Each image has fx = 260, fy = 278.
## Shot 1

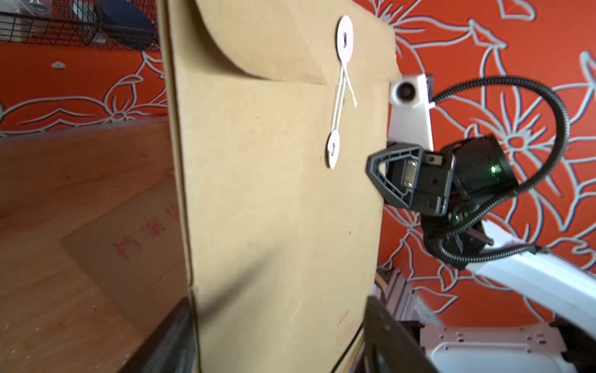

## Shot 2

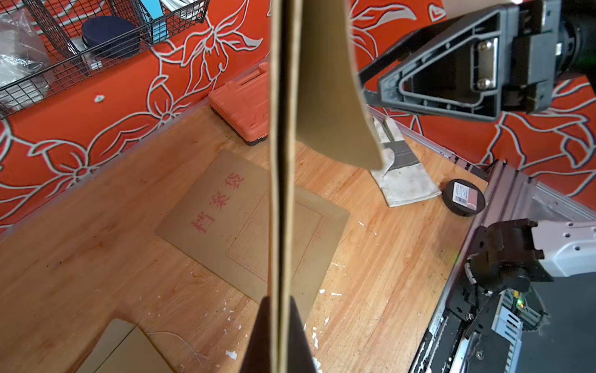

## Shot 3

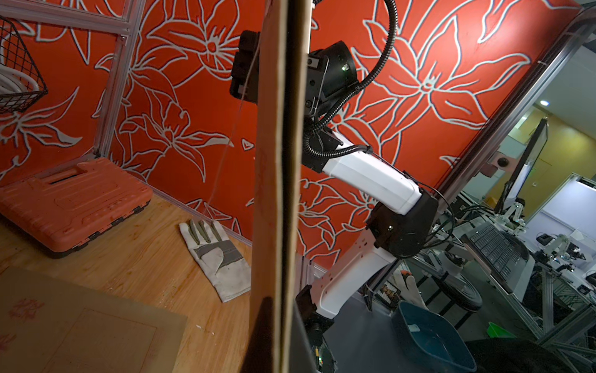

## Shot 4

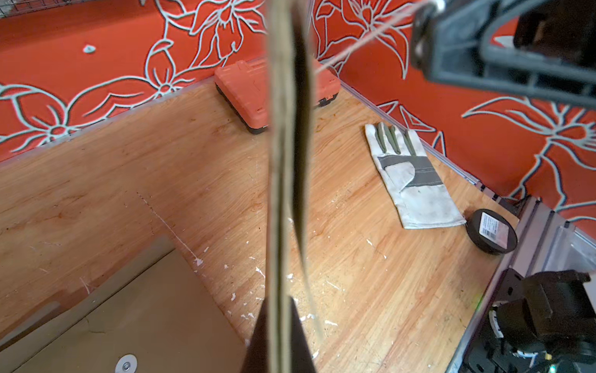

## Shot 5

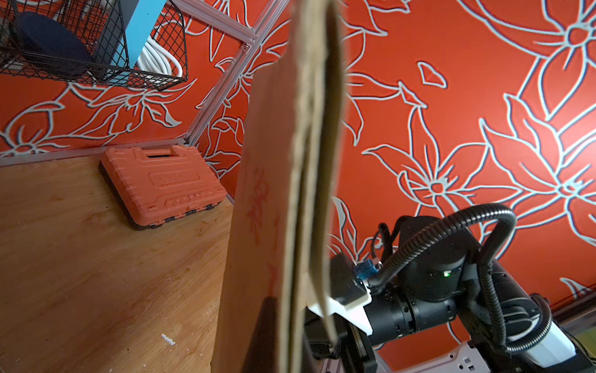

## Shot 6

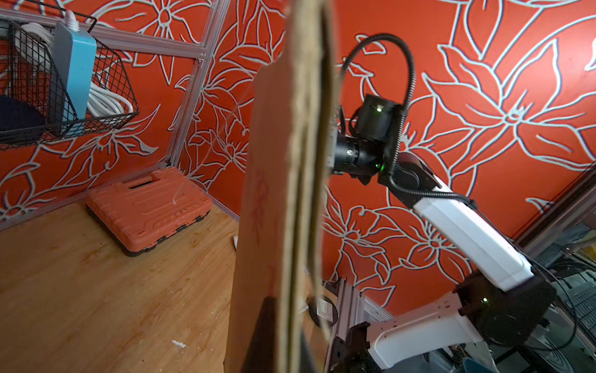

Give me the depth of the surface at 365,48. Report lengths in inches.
26.1 in from the camera.
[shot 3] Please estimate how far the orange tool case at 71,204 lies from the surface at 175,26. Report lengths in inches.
Close to 20.0 in.
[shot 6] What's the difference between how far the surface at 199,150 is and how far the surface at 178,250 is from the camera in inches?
Around 9.9 in, I think.
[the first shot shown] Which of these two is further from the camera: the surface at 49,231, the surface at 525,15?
the surface at 525,15
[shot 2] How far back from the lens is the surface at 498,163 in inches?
The depth is 27.5 in.
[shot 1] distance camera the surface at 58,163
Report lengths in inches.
That's 18.1 in.
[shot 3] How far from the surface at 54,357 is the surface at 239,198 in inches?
My estimate is 21.8 in.
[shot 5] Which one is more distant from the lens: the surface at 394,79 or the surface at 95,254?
Looks like the surface at 394,79.
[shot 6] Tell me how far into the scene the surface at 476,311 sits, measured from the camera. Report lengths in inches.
18.0 in or so.
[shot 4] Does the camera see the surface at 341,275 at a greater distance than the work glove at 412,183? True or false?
False
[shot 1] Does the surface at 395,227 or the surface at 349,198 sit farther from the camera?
The farther one is the surface at 395,227.
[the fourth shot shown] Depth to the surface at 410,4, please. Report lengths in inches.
22.9 in.
